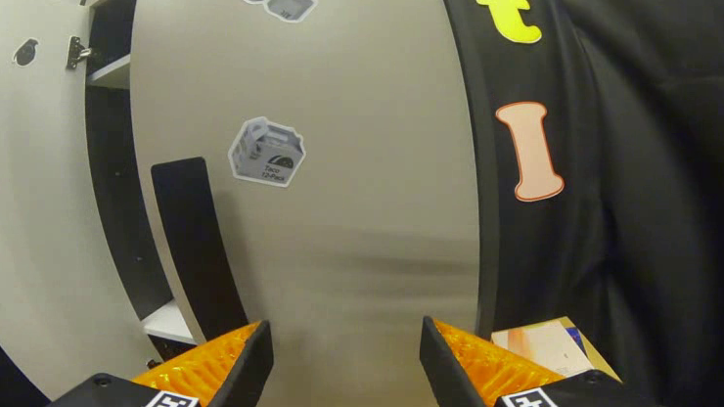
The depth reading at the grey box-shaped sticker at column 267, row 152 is 0.255 metres.
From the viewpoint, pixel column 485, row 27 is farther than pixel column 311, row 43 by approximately 0.553 metres.
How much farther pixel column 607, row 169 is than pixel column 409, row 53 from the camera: 0.502 metres.
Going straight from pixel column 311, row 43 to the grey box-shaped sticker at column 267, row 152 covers 0.114 metres.
